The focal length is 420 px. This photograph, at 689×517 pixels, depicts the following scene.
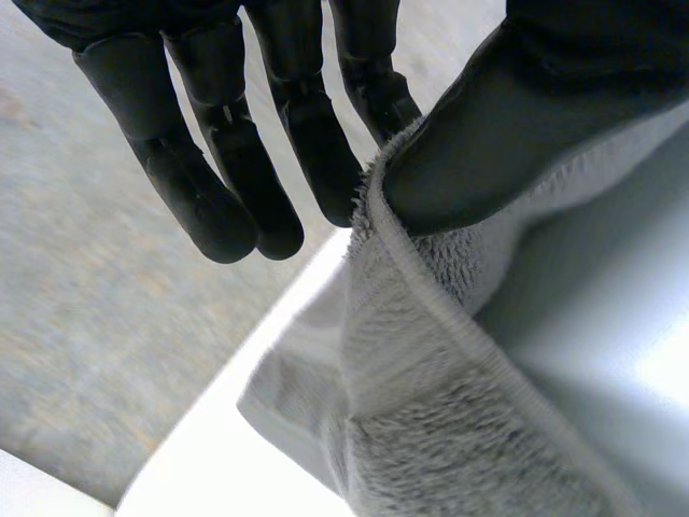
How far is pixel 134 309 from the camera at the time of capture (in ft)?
1.821

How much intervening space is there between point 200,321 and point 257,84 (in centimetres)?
34.3

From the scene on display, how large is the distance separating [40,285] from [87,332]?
79mm

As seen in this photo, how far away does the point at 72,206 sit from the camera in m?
0.524

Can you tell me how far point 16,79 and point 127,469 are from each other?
50.8 centimetres

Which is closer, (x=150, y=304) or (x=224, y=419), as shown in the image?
(x=224, y=419)

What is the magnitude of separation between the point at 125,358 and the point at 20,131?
30.4 cm

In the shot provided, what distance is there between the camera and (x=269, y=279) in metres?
0.616

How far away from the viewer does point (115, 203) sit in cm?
54.1

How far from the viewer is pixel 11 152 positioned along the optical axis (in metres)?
0.499

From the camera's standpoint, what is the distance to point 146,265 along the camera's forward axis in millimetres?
558

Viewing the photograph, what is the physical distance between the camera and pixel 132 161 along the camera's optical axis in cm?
54.6

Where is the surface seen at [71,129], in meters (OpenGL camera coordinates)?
(-0.340, 0.164, -0.519)

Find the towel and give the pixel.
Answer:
(431, 355)

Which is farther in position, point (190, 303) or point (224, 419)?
point (190, 303)

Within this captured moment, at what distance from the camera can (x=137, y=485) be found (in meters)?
0.537

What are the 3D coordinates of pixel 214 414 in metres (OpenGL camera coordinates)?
(-0.156, -0.182, -0.503)
